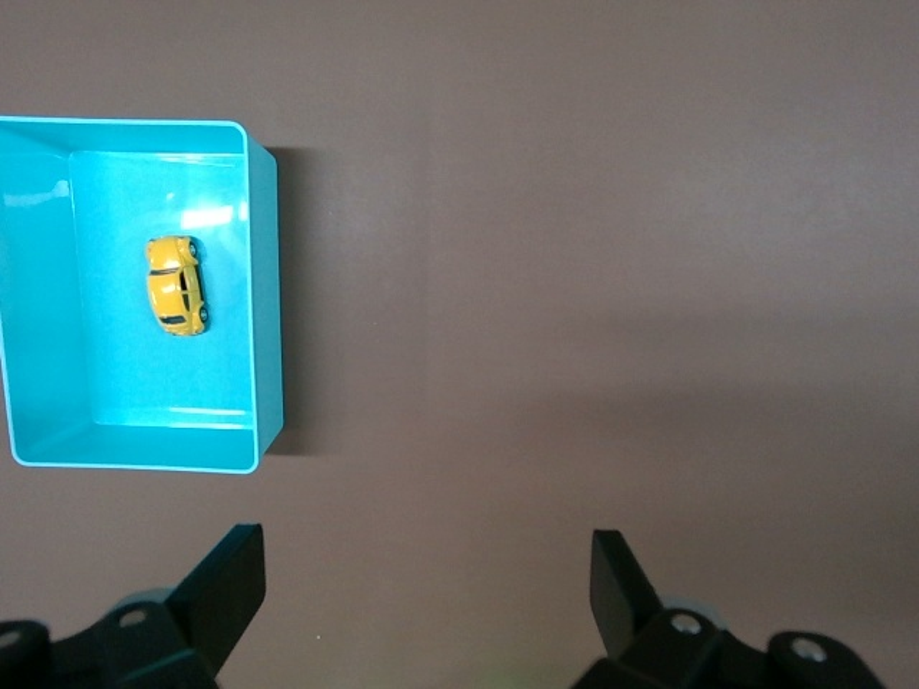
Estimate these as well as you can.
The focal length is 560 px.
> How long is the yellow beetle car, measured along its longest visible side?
4.0 inches.
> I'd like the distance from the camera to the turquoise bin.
22.3 inches.
